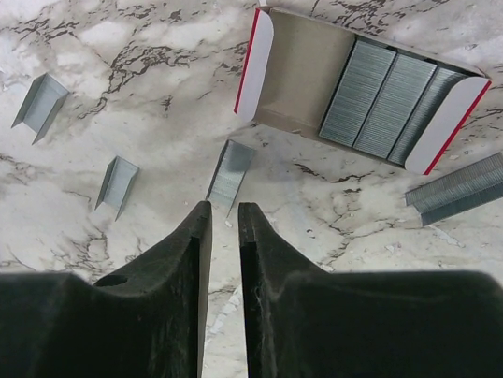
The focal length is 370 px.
Confirm or deny: the small box is wider than 0.08 m. (Y/N)
=> N
Can u tell how long the small box is
=> ~0.072 m
Judging by the image, how wide do you think the metal channel near 370,61 is?
=> ~0.012 m
What is the true 3D distance from the metal channel near 370,61 to the small box near 298,56?
=> ~0.025 m
Give me a length estimate for the metal channel near 370,61.
=> ~0.035 m
